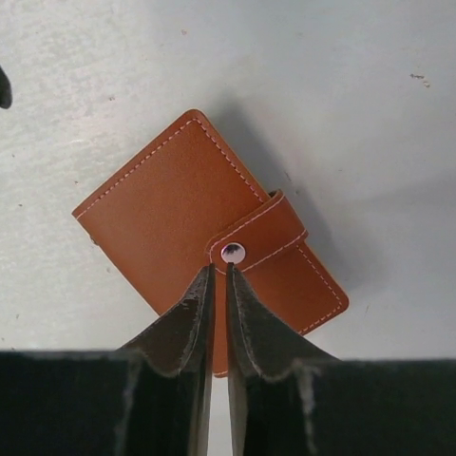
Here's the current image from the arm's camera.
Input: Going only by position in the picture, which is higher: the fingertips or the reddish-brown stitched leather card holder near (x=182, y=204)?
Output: The reddish-brown stitched leather card holder near (x=182, y=204)
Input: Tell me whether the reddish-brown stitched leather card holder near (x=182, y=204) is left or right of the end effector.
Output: Left
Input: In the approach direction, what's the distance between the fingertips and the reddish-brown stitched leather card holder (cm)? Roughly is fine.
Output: ~3 cm
